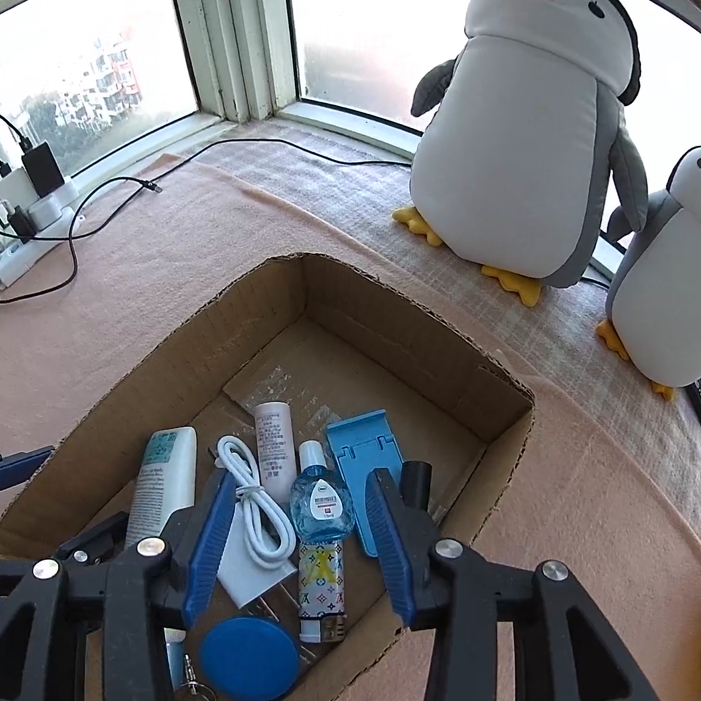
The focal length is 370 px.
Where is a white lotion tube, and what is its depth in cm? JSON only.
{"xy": [272, 417], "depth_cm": 19.6}
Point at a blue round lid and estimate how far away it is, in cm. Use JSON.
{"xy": [249, 658], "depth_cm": 14.0}
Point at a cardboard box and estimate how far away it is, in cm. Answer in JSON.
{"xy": [308, 332], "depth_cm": 24.8}
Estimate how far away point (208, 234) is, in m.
0.32
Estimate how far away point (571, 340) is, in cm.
23.8
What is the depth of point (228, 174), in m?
0.38
